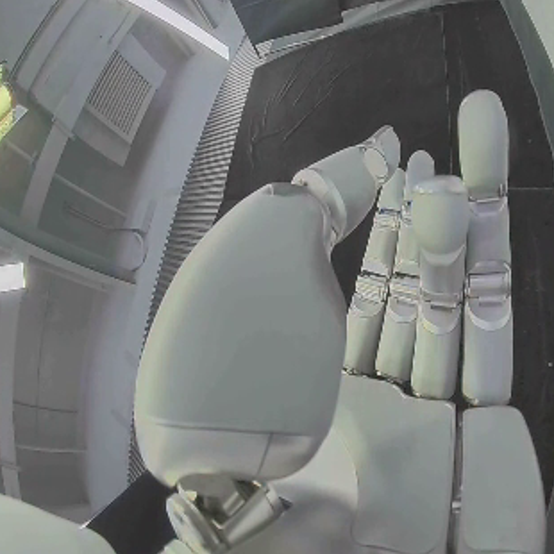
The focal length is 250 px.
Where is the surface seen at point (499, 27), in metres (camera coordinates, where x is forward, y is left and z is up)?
(0.447, -0.814, 0.752)

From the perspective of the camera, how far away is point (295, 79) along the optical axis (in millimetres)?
1009

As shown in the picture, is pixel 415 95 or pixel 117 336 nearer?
pixel 415 95

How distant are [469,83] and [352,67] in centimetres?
48.5

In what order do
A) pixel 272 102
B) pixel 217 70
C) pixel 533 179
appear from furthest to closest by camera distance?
pixel 217 70 → pixel 272 102 → pixel 533 179

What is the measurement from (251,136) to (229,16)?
1671 millimetres

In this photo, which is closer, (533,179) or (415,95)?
(533,179)

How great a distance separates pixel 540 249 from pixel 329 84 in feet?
3.021

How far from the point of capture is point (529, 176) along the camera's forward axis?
406mm

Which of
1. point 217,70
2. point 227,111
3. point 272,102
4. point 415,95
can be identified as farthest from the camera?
point 217,70

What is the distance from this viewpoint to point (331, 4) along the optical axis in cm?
84.8

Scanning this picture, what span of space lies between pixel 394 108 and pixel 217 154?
926 millimetres

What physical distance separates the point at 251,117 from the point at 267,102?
0.340 feet

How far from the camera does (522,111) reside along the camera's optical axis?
1.360 feet

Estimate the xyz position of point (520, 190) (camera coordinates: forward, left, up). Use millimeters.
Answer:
(430, -672, 175)

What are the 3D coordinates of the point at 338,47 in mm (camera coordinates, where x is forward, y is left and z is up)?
(897, -254, 854)

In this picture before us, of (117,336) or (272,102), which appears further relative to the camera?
(117,336)

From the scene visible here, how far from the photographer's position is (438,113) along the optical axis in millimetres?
587

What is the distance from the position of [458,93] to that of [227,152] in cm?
106.8

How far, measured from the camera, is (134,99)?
1.511 metres

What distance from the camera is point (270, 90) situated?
1.098 m

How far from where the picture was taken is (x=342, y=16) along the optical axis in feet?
2.937

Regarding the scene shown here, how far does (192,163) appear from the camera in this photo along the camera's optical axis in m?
1.392
